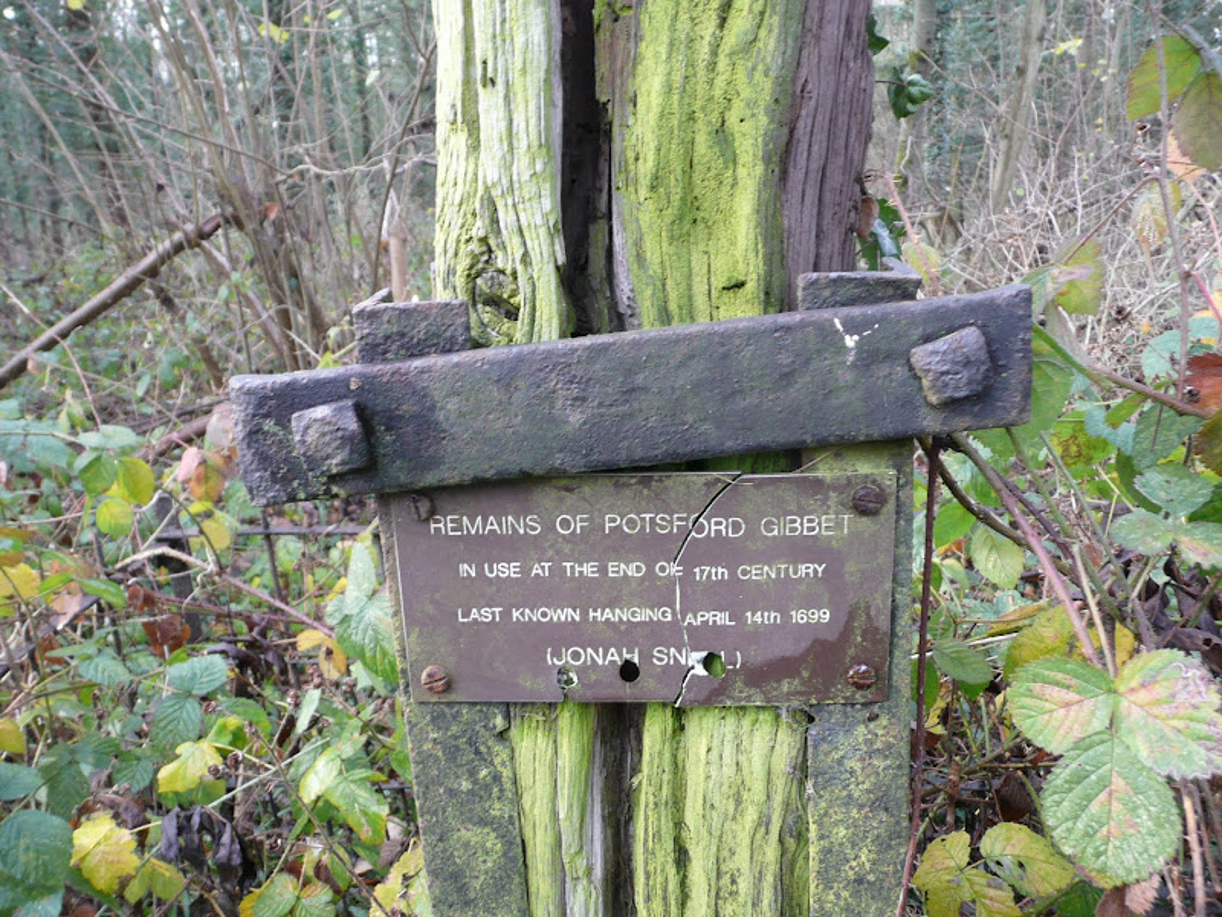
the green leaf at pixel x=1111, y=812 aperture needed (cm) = 5.6
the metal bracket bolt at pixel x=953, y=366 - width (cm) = 3.4
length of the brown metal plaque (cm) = 25.0
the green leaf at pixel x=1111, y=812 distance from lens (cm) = 46.8
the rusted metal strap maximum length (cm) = 36.9
